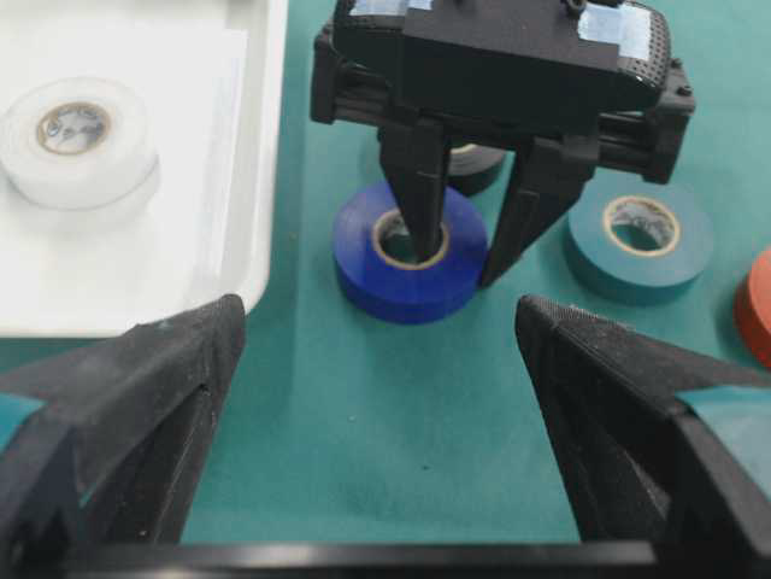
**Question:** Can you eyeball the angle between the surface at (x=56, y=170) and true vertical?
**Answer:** Approximately 86°

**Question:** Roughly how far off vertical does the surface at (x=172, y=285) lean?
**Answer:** Approximately 88°

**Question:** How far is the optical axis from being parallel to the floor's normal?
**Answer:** Approximately 34°

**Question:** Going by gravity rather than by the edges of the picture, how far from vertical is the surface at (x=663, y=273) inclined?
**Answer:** Approximately 89°

